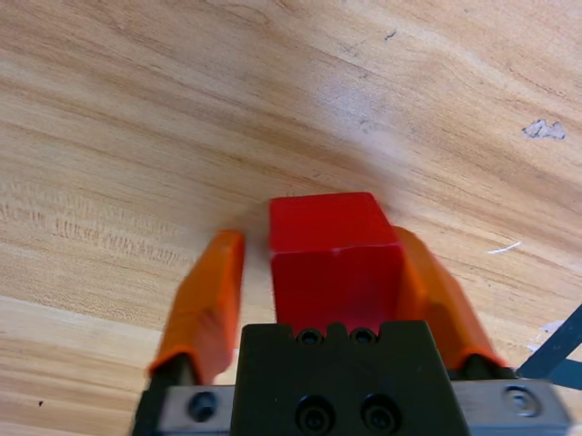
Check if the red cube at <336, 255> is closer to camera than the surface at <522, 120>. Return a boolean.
True
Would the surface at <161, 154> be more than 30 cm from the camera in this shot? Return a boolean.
False
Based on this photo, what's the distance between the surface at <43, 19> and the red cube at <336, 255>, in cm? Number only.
11.5
